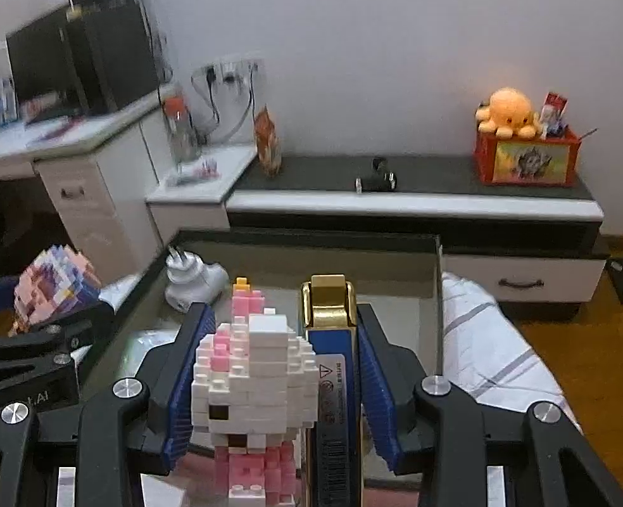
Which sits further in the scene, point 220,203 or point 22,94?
point 22,94

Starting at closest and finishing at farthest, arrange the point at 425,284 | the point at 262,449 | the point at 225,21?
the point at 262,449
the point at 425,284
the point at 225,21

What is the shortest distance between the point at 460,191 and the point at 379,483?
1033 millimetres

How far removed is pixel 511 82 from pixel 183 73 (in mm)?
1185

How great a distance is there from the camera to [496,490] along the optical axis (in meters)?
0.211

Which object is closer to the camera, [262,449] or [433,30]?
[262,449]

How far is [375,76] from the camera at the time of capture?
118.5 centimetres

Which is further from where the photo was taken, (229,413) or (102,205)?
(102,205)

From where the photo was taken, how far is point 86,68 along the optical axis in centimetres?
100.6

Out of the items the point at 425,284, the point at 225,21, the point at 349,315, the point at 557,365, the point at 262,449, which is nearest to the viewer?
the point at 262,449

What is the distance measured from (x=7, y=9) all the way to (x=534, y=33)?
91.13 inches

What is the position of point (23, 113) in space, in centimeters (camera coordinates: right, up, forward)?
(-150.4, 70.5, 154.3)

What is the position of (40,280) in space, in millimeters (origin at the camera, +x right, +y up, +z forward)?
(-145, -18, 174)

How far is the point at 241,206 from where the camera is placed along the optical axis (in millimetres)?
1167

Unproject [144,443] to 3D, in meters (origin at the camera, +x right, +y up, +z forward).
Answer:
(-0.031, -0.038, 0.065)

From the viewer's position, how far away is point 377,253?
37.6cm

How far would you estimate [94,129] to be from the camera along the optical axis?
3.279 ft

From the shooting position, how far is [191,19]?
3.826 feet

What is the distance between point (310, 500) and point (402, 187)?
44.11 inches

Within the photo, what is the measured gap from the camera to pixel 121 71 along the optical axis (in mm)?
1089

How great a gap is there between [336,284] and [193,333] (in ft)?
0.148

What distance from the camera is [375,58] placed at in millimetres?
1147
